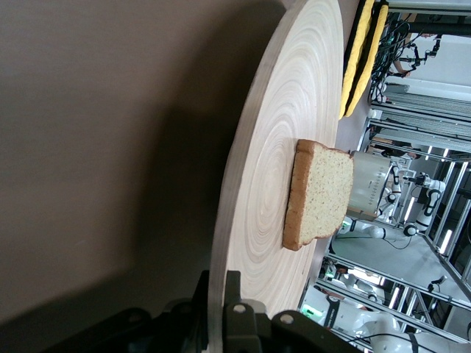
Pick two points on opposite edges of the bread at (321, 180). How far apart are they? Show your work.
Actual size ≈ 10.7 cm
Opposite edges: (312, 240), (327, 147)
Size in the image = √((327 - 312)² + (240 - 147)²) = 94 px
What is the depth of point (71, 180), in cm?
9.4
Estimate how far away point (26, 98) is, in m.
0.076
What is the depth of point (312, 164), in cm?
27.7
